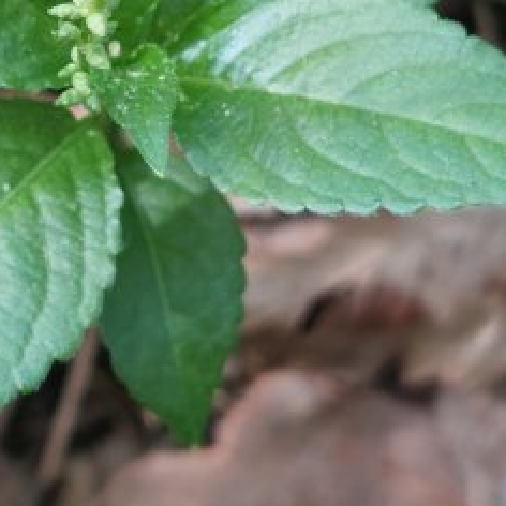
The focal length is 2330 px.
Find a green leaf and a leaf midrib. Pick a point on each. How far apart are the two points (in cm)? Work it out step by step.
Green leaf: at (174, 294), depth ~ 28.2 cm
Leaf midrib: at (155, 271), depth ~ 28.3 cm
Offset in the image plane ~ 0.4 cm
Depth offset = 28.3 - 28.2 = 0.1 cm
Distance = sqrt(offset in the image plane**2 + depth offset**2) = sqrt(0.4**2 + 0.1**2) = 0.4 cm
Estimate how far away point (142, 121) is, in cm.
25.0
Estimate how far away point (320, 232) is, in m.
0.373
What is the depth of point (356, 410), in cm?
37.2
